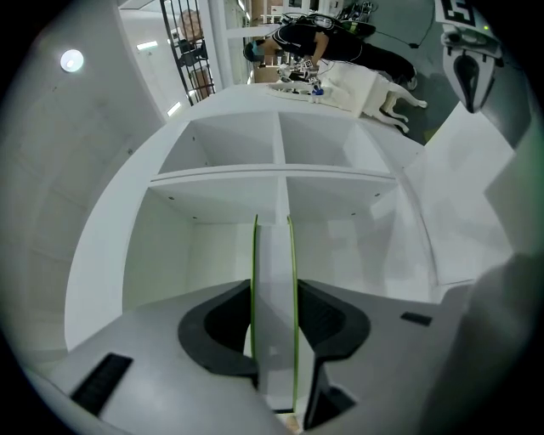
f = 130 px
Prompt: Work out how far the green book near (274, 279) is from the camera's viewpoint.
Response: The depth is 0.086 m.

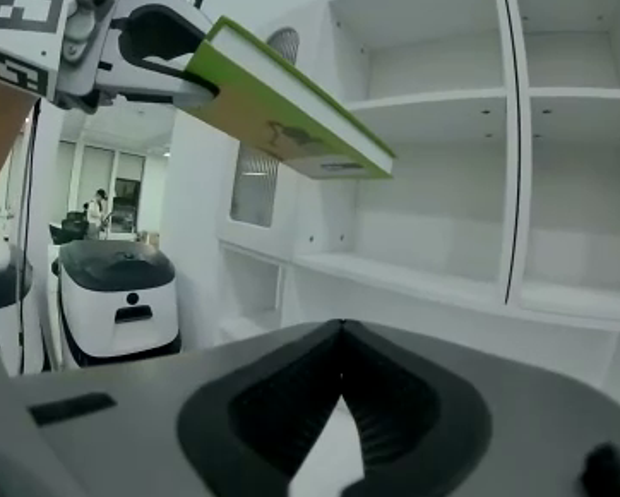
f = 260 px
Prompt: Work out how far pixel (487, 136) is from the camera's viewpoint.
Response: The depth is 0.438 m.

